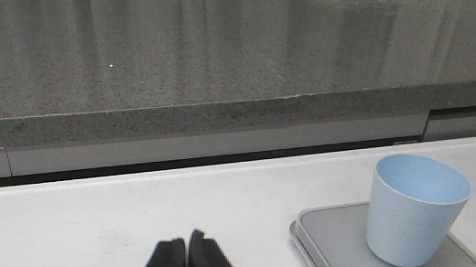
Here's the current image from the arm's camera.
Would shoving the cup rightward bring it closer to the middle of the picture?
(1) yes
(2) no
(2)
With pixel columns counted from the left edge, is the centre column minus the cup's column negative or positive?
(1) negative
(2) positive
(1)
